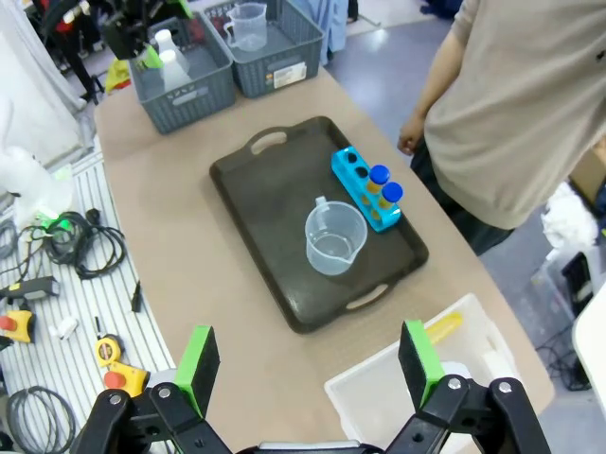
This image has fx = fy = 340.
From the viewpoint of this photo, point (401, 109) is 195 centimeters away.
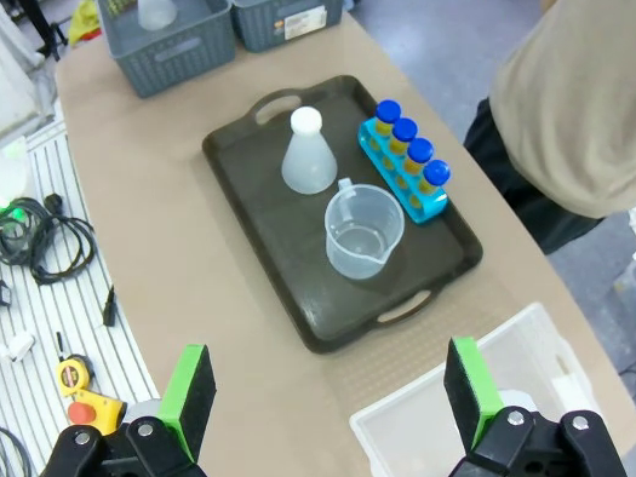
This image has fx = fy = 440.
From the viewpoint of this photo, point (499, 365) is 55 centimeters away.
